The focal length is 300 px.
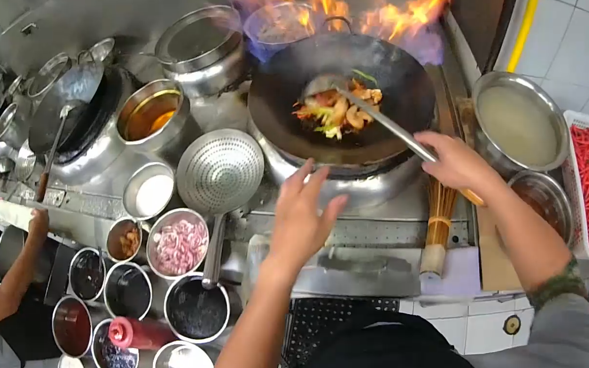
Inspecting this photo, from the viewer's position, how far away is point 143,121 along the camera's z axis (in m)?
0.82

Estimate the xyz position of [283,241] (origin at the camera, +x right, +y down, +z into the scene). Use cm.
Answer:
(-1.4, 7.5, 38.7)

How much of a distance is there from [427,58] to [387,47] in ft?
0.38

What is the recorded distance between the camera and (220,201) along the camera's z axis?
762 millimetres

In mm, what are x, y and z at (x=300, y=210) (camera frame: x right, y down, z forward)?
(8, 36, 401)

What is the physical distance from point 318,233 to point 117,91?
3.206 feet

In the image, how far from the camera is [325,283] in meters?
0.63

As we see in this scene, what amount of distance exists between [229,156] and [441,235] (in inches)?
22.80

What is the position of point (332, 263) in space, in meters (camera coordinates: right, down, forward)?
(0.085, 0.176, 0.645)

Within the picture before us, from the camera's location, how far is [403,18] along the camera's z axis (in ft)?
2.34

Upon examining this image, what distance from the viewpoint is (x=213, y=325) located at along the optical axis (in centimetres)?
65.6

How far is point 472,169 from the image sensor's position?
0.39 meters

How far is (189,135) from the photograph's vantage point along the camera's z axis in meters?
0.81

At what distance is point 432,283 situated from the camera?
1.867 feet

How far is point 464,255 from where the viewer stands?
1.885ft
